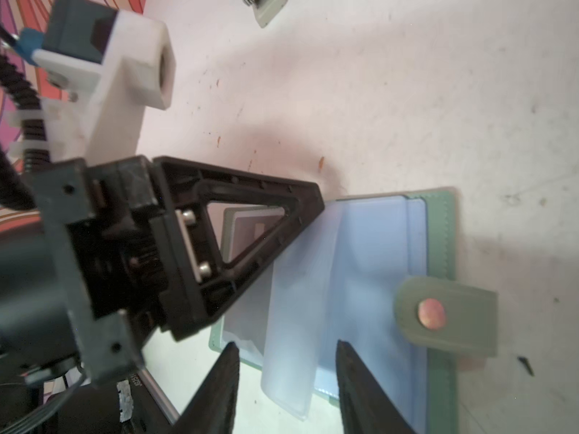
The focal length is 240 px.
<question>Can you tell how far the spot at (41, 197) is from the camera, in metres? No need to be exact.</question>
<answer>0.07 m</answer>
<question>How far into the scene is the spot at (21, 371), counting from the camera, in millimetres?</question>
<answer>87 mm</answer>
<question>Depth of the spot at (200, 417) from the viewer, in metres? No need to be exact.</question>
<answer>0.06 m</answer>
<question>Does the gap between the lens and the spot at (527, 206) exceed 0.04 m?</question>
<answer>Yes</answer>
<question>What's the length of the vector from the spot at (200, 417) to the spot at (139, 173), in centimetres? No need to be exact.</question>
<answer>7 cm</answer>
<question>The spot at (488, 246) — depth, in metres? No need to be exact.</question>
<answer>0.10 m</answer>
